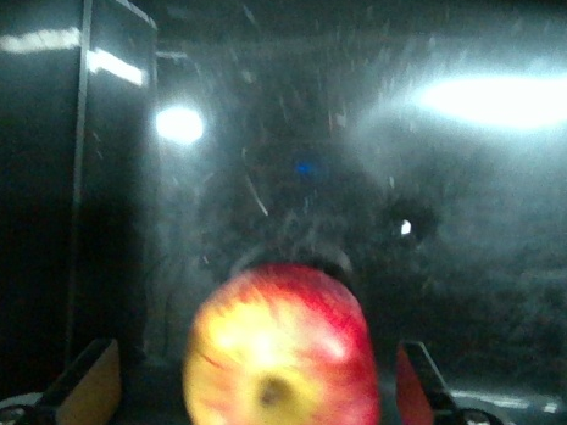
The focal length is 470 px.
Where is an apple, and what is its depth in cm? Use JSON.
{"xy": [281, 369], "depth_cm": 14.5}
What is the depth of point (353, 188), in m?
0.21
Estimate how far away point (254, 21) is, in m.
0.20
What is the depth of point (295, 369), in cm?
14.4
